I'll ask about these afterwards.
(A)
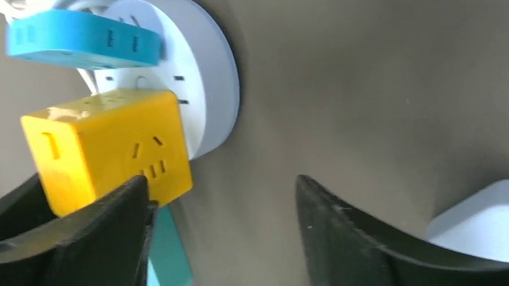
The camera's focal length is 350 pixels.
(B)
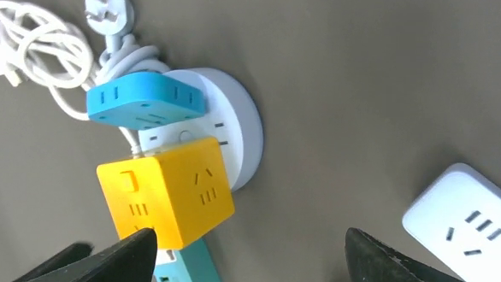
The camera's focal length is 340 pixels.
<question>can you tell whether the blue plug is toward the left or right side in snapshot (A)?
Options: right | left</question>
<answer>left</answer>
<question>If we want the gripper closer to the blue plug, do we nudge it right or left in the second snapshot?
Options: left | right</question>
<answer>left</answer>
